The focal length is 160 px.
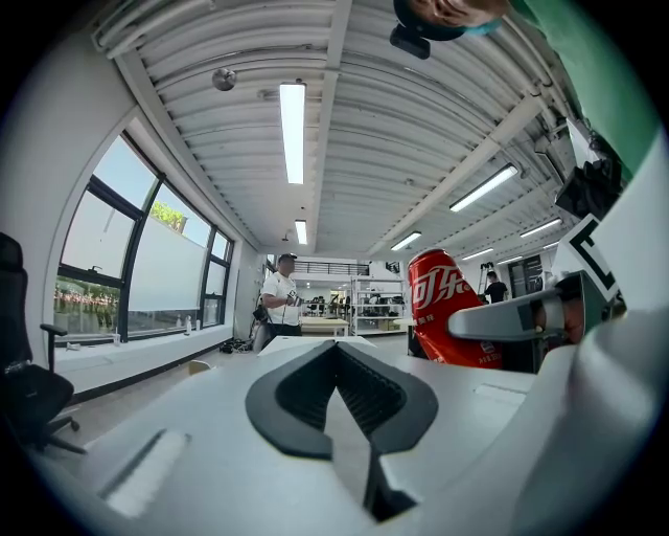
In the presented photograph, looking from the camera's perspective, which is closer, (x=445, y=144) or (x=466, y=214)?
(x=445, y=144)

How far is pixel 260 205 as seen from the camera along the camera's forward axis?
9.450ft

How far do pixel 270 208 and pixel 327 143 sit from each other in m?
1.871

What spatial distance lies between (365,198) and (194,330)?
156.82 inches

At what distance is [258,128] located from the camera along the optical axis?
1338mm

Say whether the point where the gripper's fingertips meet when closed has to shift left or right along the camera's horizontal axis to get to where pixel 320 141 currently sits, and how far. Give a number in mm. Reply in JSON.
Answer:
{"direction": "left", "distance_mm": 131}

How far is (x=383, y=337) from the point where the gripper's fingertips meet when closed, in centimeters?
493.5

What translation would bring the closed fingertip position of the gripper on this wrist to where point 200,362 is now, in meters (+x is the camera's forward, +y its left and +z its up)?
(0.658, 0.887, -0.595)

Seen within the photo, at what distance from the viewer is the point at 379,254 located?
506.4 centimetres

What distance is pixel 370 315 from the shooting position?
468.0cm

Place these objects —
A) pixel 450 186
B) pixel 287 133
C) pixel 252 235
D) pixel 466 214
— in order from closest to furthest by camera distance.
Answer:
1. pixel 287 133
2. pixel 450 186
3. pixel 466 214
4. pixel 252 235

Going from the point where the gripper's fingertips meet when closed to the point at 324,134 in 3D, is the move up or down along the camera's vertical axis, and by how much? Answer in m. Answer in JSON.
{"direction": "up", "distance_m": 1.373}

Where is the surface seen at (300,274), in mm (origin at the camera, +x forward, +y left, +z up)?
(5215, 1057, -309)

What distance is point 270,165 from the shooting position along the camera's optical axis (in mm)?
1923

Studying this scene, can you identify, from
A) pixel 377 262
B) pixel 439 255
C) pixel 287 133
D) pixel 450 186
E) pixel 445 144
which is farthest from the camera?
pixel 377 262

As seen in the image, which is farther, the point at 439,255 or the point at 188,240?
the point at 188,240

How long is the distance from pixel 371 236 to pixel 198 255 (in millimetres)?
4112

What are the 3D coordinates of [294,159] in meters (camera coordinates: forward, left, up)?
(1.472, 0.401, 1.126)

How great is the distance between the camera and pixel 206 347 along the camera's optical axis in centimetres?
224.9

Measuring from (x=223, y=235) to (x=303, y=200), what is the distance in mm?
2273

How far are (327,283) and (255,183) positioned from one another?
365.2 cm

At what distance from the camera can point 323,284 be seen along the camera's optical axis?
5215 millimetres

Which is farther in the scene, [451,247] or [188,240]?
[451,247]

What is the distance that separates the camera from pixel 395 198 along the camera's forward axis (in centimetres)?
259.4

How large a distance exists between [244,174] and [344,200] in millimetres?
1734

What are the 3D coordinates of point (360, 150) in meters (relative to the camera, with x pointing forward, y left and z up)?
(1.690, -0.347, 1.432)

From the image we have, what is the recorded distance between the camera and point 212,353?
228.2 centimetres
